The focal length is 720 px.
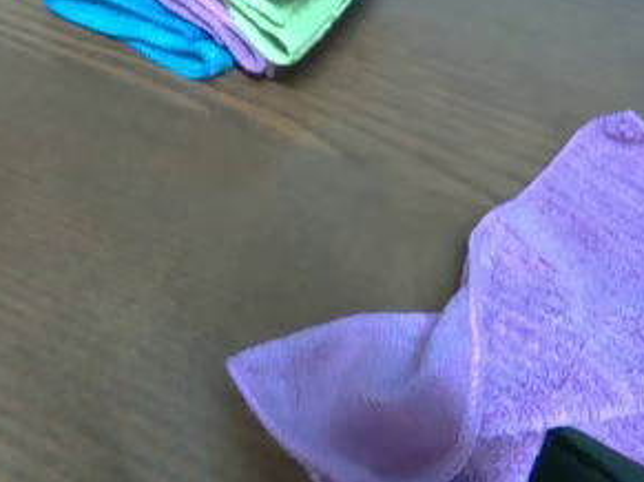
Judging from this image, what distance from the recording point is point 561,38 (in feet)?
1.367

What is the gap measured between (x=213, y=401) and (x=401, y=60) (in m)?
0.212

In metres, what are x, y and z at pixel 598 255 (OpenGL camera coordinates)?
(0.105, -0.005, -0.301)

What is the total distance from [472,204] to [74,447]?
7.48 inches

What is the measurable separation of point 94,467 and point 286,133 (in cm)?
16.6

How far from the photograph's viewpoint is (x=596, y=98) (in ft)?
1.273

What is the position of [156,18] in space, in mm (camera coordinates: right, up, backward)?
(-75, 101, -314)

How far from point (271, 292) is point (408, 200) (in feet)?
0.262

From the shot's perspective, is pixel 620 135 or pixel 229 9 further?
pixel 620 135

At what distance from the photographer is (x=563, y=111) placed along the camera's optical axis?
14.68 inches

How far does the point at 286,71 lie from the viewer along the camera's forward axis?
1.130 feet

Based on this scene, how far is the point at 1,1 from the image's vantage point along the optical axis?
0.329 m

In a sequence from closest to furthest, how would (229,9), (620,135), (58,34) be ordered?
(229,9) < (58,34) < (620,135)

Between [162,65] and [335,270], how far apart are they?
0.130 m

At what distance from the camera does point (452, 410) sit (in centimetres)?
22.3

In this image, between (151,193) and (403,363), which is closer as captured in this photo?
(403,363)

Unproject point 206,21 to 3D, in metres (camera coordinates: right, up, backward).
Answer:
(-0.050, 0.096, -0.306)

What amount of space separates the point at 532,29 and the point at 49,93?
26.5 centimetres

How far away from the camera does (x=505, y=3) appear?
429 mm

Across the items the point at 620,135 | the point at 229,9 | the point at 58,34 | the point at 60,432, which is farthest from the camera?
the point at 620,135

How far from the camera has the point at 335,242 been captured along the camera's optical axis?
28.5cm

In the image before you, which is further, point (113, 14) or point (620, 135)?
point (620, 135)

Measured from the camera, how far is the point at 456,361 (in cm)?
23.6
